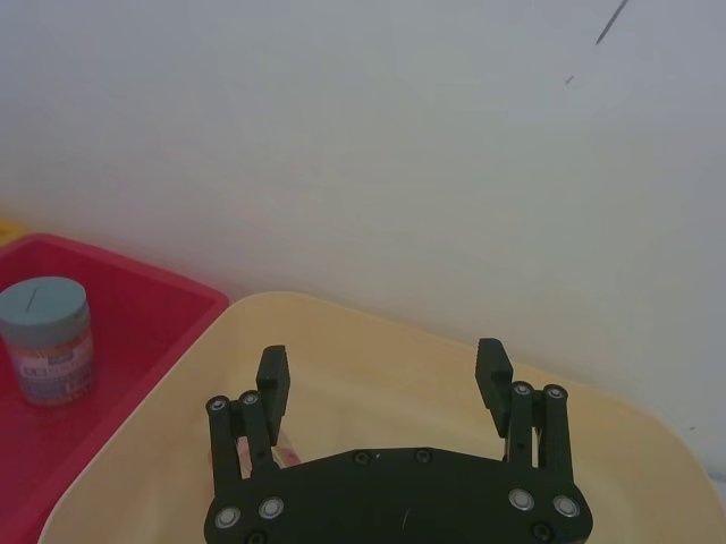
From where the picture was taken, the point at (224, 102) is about 32 centimetres away.
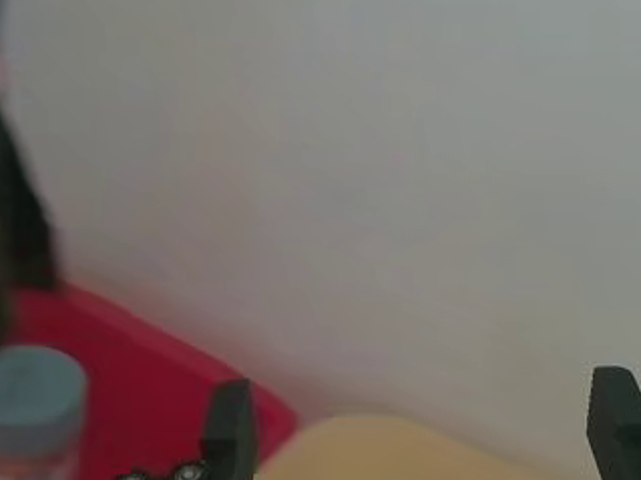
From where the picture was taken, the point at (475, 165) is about 33 centimetres away.
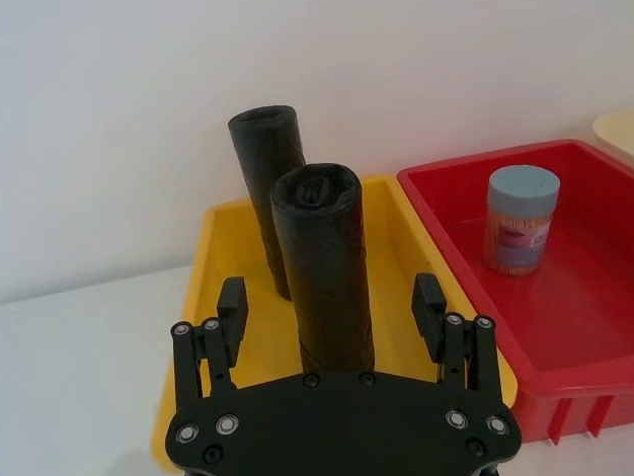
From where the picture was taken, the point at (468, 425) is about 10 centimetres away.
